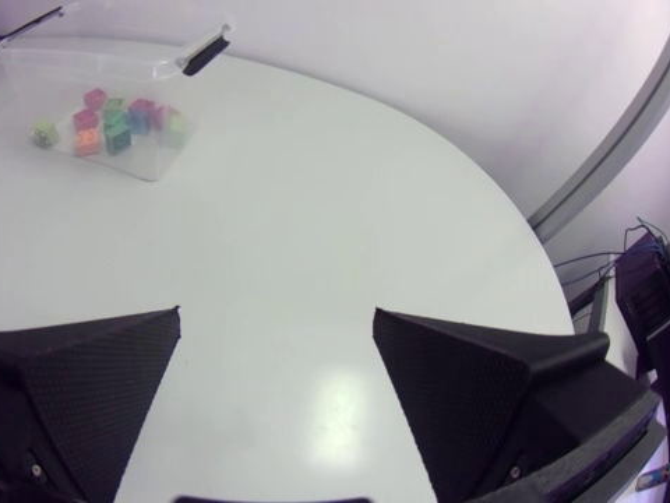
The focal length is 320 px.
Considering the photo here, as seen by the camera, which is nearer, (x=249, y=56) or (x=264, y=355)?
(x=264, y=355)

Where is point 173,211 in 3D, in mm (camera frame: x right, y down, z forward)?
(-184, -45, 330)

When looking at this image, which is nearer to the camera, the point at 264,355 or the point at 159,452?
the point at 159,452

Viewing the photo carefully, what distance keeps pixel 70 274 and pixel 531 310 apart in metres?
0.666

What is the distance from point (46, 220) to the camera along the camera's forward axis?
0.254 m

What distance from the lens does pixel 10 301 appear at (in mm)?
194

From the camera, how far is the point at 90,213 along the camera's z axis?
28.3 cm

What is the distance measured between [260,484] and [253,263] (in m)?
0.228

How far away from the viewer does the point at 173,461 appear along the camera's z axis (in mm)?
203

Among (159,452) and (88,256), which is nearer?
(159,452)

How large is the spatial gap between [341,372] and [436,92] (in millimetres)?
627

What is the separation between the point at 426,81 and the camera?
0.620 metres

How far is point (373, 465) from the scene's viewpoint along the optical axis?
0.266 m

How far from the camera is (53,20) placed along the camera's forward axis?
0.211 meters

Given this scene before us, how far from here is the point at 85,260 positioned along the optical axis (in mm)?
257

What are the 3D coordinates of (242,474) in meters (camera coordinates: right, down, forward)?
(-0.071, 0.198, 0.221)

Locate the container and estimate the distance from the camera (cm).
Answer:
[57, 60], 17.0 cm

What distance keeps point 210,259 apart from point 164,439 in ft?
0.628
